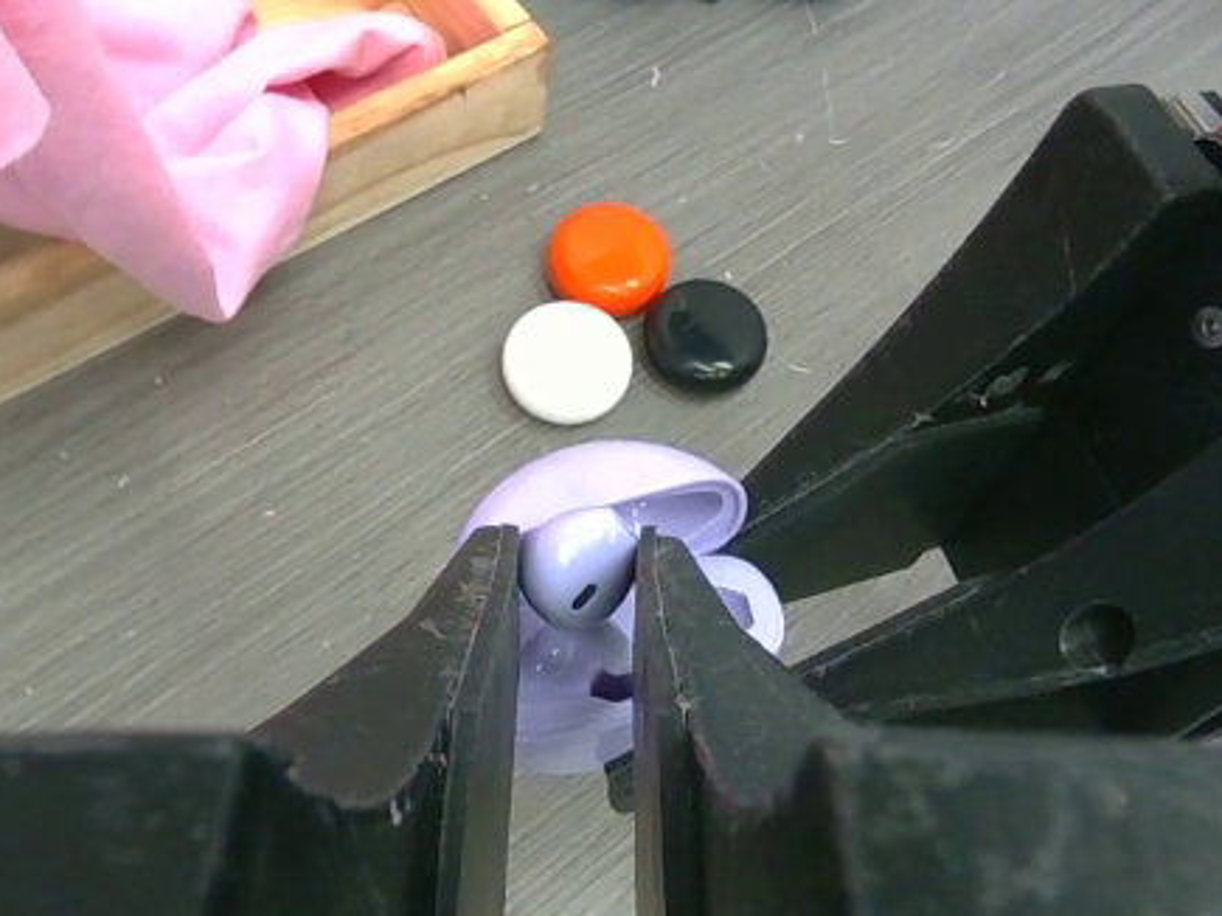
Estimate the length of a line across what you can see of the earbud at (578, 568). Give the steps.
True size ≈ 1.4 cm
Edge pixels: (578, 512), (578, 627)
Apparent size = 627 − 512 = 115 px
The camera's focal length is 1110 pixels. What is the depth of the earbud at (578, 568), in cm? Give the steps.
Depth = focal length × true size ÷ apparent size = 1110 × 1.4 ÷ 115 = 13.5 cm
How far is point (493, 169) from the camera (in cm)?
47.3
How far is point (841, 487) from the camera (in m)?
0.169
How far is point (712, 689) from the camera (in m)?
0.091
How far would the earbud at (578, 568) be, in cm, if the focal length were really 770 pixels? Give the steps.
Depth = focal length × true size ÷ apparent size = 770 × 1.4 ÷ 115 = 9.4 cm
